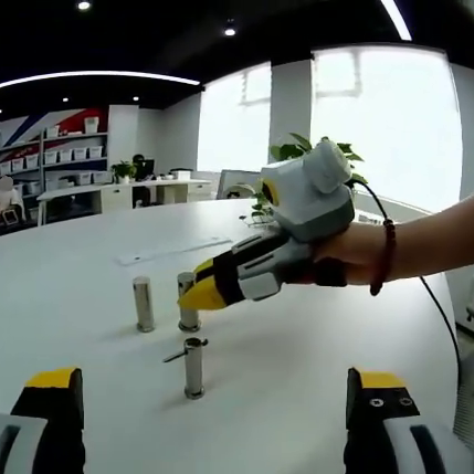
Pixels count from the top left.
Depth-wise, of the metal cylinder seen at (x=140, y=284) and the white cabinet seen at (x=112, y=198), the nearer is the metal cylinder.
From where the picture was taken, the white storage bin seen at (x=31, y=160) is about 3420 mm away.
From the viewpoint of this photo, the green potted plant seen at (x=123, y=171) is 3006 mm away.
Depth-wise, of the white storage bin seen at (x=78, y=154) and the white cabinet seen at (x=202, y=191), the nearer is the white cabinet.
